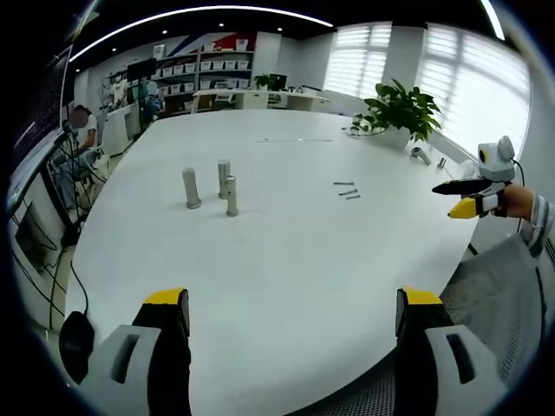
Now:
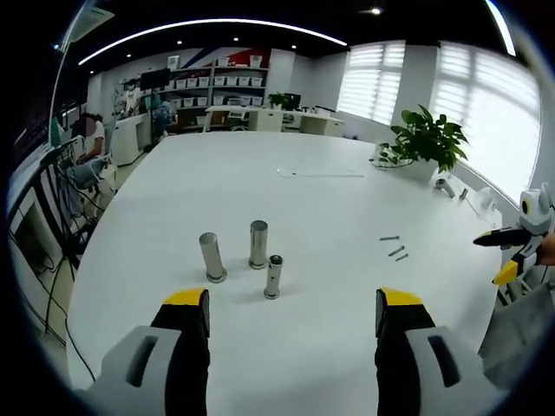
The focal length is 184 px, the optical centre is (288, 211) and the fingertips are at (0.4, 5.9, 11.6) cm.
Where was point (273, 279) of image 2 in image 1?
[231, 199]
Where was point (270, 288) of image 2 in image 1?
[230, 207]
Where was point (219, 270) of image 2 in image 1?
[196, 200]
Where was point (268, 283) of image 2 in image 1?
[228, 203]
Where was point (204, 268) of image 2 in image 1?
[185, 201]
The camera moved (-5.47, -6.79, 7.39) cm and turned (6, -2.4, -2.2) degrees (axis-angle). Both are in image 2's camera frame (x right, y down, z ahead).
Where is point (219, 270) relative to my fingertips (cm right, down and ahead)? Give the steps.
Same point in image 1: (196, 200)
Lens distortion: too large to triangulate
Depth ≈ 19.7 cm
Right of the camera ≈ -8.1 cm
Down from the camera ≈ 6.9 cm
Offset = (right, down, depth) − fingertips = (-8.1, 6.9, 19.7) − (0.4, 5.9, 11.6) = (-8.5, 1.0, 8.1) cm
Would closing now pinch that exact spot? no
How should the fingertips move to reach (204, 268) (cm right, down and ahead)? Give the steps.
Same point in image 1: (185, 201)
Lens distortion: too large to triangulate
Depth ≈ 21.2 cm
Right of the camera ≈ -10.9 cm
Down from the camera ≈ 7.3 cm
Offset = (right, down, depth) − fingertips = (-10.9, 7.3, 21.2) − (0.4, 5.9, 11.6) = (-11.3, 1.4, 9.6) cm
Would closing now pinch that exact spot? no
